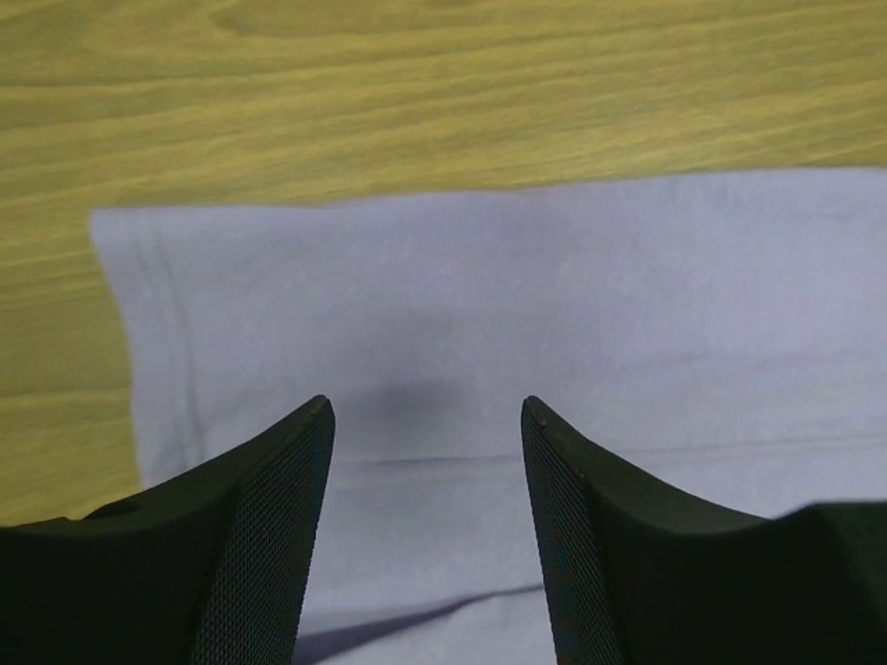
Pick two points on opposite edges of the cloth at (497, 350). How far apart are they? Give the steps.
Real size ≈ 15.1 cm
Opposite edges: (488, 191), (512, 591)
Size in pixels = √((512 − 488)² + (591 − 191)²) = 401 px
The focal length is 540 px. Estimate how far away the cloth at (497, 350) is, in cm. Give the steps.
Distance from the camera = focal length × real size / size in pixels = 540 × 15.1 / 401 = 20.3 cm
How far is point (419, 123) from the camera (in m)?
0.188
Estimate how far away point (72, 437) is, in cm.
19.1
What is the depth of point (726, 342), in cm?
20.3
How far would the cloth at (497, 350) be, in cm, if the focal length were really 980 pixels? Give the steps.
Distance from the camera = focal length × real size / size in pixels = 980 × 15.1 / 401 = 36.9 cm
